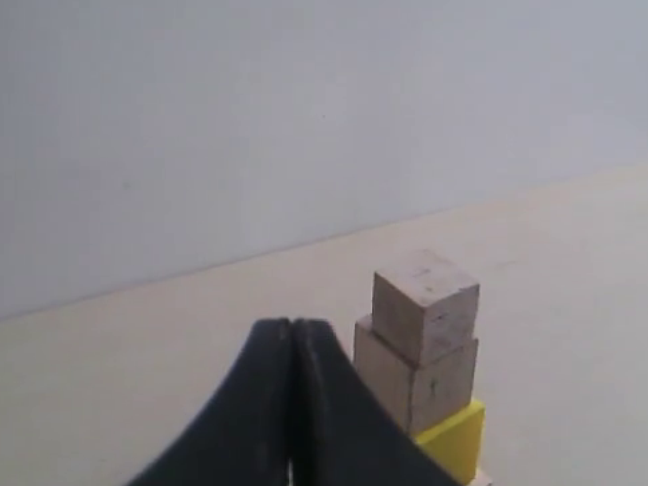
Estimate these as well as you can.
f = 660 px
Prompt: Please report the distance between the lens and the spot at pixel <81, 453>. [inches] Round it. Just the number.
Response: 21

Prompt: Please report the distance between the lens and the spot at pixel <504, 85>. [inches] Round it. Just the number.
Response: 33

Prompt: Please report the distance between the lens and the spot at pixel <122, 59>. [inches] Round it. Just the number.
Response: 24

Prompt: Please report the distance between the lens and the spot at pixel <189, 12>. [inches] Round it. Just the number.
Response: 25

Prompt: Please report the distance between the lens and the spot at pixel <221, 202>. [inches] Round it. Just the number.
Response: 29

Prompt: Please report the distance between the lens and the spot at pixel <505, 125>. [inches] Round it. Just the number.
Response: 35

